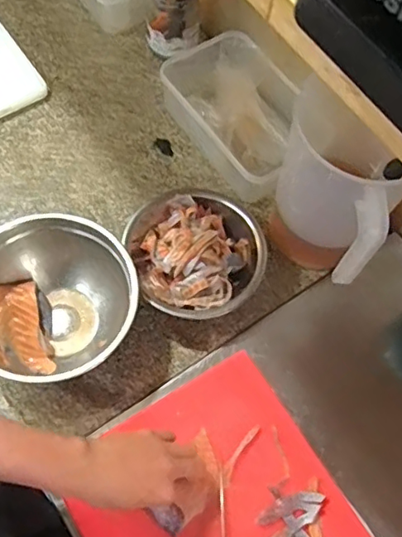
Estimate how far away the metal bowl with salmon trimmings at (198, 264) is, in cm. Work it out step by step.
Endpoints: (124, 246), (267, 246)
True size ≈ 19.4 cm
Apparent size = 267 - 124 = 143 px
Focal length ≈ 550 px
Depth = focal length · true size / apparent size = 550 · 19.4 / 143 = 74.6 cm
